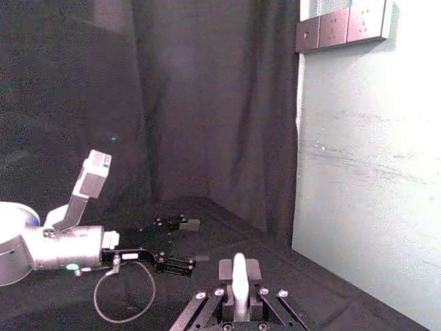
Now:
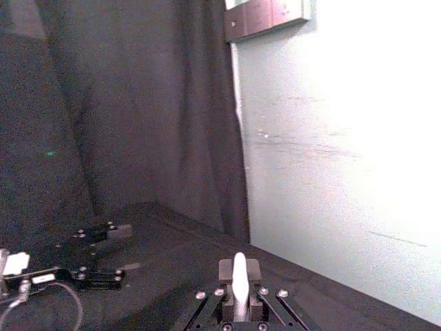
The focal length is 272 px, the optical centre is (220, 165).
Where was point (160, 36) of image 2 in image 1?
[234, 41]
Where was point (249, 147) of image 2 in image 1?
[304, 157]
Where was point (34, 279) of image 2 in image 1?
[123, 255]
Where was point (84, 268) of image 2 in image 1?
[163, 253]
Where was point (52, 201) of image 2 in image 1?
[118, 184]
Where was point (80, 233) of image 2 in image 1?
[158, 221]
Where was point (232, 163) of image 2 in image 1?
[284, 169]
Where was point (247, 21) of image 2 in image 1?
[319, 34]
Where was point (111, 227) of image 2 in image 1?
[183, 219]
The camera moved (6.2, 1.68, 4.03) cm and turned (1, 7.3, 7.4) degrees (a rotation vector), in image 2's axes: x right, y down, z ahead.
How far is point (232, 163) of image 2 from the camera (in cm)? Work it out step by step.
Match in image 1: (284, 169)
Lens distortion: small
With the camera's turn undone = (284, 169) rotated by (-1, -7.3, -7.4) degrees = (249, 168)
Parallax in x = 249 − 232 = 17 px
Pixels from centre = 249 − 220 = 29 px
Depth = (focal length × move right − pixels from centre × move ahead) ÷ parallax = (272 × 6.2 − 29 × 4.03) ÷ 17 = (1686.4 − 116.87) ÷ 17 = 1569.53 ÷ 17 = 92.3 cm
